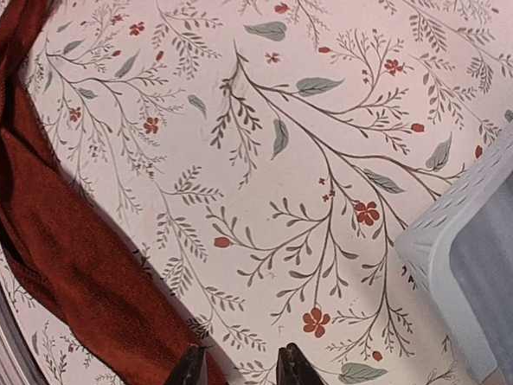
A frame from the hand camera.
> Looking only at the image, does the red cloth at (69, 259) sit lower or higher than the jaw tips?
In the image, the red cloth at (69, 259) appears higher than the jaw tips.
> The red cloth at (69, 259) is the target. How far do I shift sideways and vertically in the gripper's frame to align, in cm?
Move 13.1 cm left and 3.6 cm down.
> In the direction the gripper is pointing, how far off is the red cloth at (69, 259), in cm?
Approx. 10.2 cm.
